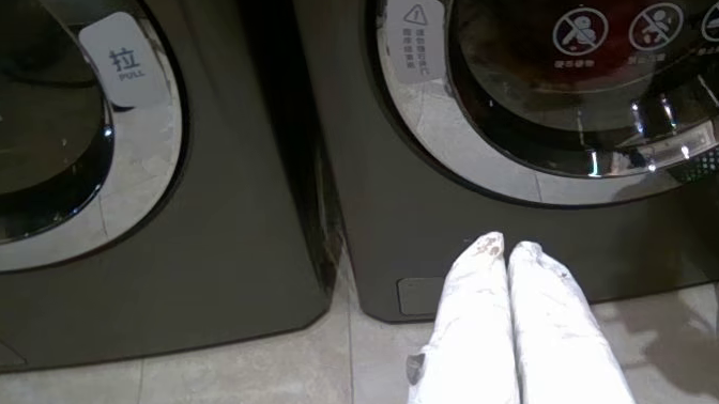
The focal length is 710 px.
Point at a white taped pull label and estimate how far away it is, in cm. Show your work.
Position in the image: (415, 13)
Edges: (386, 37), (443, 37)
Size in pixels = 443 - 386 = 57 px
True size ~ 5.2 cm
Depth = focal length * true size / size in pixels = 710 * 5.2 / 57 = 64.8 cm
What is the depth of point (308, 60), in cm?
69.3
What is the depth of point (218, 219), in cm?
86.9
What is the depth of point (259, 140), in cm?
78.7
